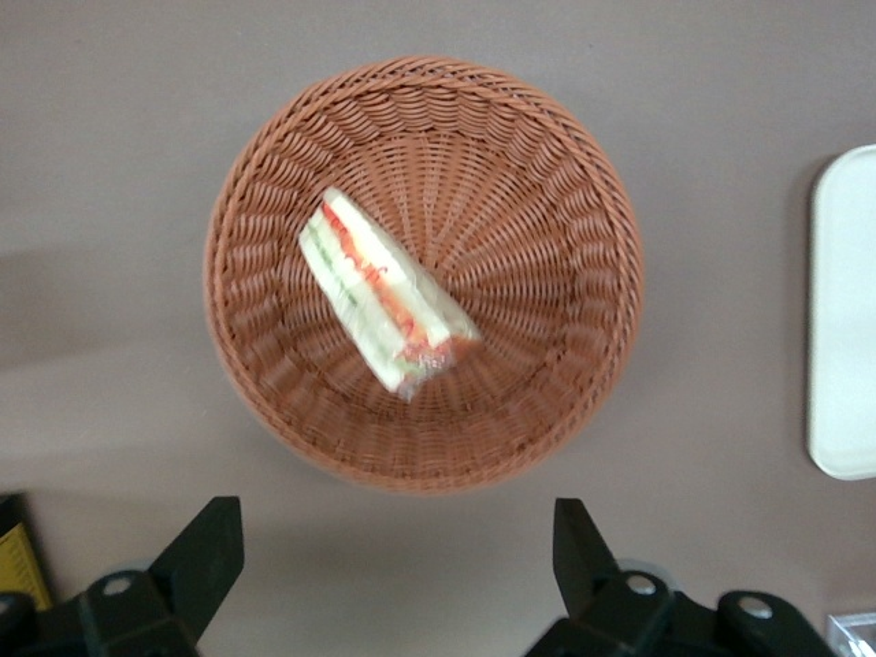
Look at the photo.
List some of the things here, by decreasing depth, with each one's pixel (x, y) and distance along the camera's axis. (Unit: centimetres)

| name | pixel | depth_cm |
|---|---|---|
| white plastic tray | [842, 345] | 42.2 |
| brown wicker basket | [513, 207] | 37.8 |
| wrapped sandwich | [408, 331] | 29.0 |

